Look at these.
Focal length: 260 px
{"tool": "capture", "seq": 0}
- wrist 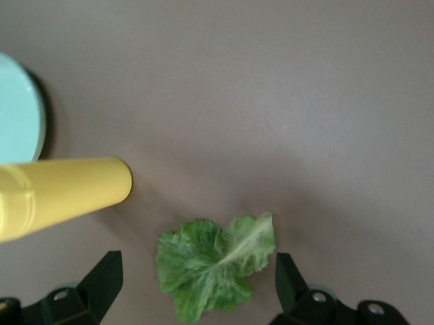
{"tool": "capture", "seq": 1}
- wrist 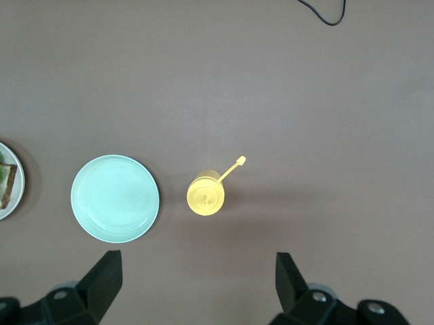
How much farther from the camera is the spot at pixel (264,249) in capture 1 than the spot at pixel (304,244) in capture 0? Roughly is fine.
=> 32 centimetres
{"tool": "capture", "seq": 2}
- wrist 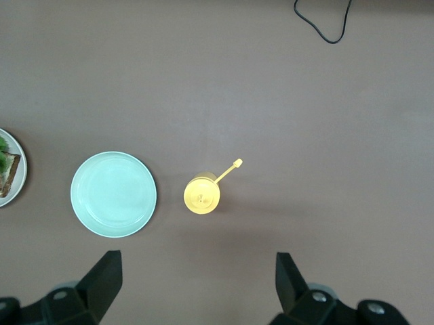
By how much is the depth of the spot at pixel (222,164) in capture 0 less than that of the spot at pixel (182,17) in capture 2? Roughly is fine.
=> 29 centimetres
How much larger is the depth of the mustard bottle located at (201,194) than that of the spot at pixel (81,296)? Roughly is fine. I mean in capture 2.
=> 33 centimetres
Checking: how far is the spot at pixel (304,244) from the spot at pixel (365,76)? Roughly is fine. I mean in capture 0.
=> 19 centimetres
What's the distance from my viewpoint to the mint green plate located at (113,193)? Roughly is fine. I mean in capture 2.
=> 61 centimetres
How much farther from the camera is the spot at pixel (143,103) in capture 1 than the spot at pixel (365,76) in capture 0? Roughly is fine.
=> 32 centimetres
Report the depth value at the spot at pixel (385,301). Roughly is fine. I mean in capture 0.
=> 26 centimetres
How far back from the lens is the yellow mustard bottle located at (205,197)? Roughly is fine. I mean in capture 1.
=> 42 centimetres
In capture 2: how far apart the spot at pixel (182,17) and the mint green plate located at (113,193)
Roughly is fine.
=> 44 centimetres
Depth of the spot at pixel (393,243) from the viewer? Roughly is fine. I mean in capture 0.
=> 26 centimetres
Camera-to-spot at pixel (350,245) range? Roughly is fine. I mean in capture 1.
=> 60 centimetres
